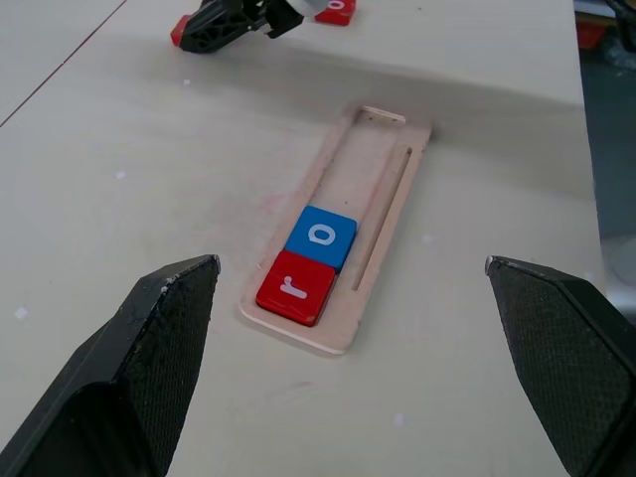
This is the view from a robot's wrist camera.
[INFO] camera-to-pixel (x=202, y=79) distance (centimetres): 29.0
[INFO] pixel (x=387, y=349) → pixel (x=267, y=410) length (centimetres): 6.3
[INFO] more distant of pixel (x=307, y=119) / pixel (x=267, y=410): pixel (x=307, y=119)
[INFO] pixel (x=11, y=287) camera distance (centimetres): 20.0
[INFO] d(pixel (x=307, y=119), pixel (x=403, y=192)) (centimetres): 8.8
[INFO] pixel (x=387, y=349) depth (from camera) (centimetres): 19.1
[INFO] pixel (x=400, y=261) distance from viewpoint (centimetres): 21.5
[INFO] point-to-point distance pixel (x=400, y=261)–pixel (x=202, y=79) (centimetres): 20.1
